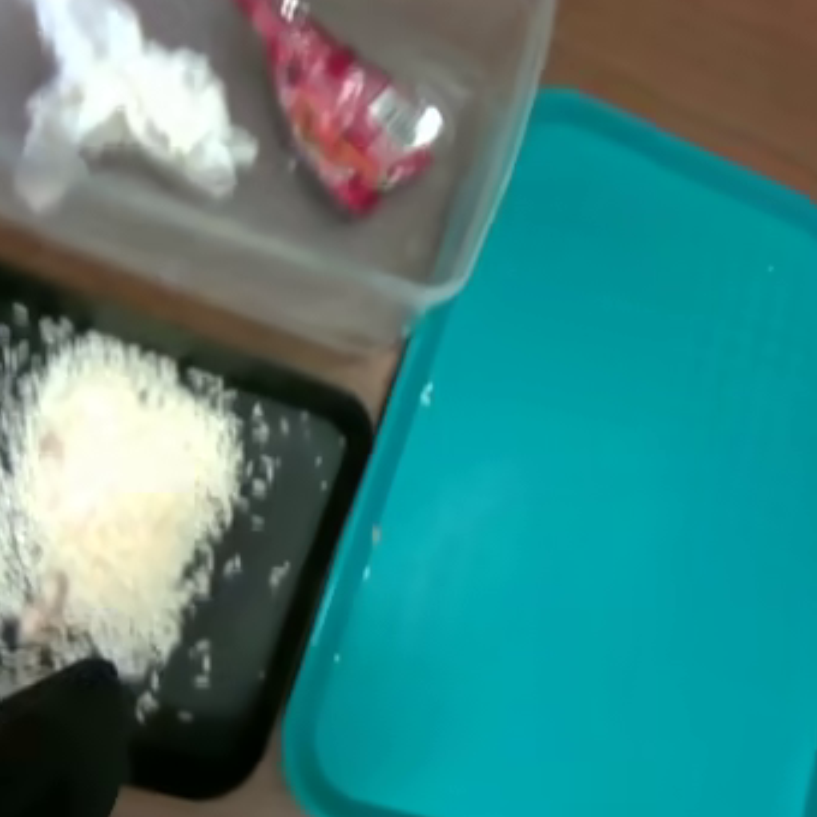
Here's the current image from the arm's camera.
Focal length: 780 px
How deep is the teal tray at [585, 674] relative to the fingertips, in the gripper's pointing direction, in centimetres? The approach-axis offset between the TCP and the teal tray at [585, 674] is 24.1 centimetres.
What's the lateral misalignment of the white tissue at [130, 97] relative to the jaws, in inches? In the left-right direction, the white tissue at [130, 97] is displaced from the claw by 6.7 inches to the left.
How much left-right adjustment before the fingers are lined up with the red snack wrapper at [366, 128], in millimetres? The side offset from the fingertips to the red snack wrapper at [366, 128] works out to 72 millimetres to the left.
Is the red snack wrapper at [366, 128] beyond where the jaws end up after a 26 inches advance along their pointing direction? Nope
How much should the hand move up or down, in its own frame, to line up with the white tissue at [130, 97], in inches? The gripper's vertical error to the white tissue at [130, 97], expressed in its own frame, is 2.1 inches up.
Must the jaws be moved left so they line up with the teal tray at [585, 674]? Nope
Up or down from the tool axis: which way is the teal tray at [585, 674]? For pointing at the teal tray at [585, 674], the required vertical shift in the gripper frame is down.
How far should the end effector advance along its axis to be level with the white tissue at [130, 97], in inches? Along the gripper's pointing direction, the white tissue at [130, 97] lies ahead of the fingertips by 12.3 inches.
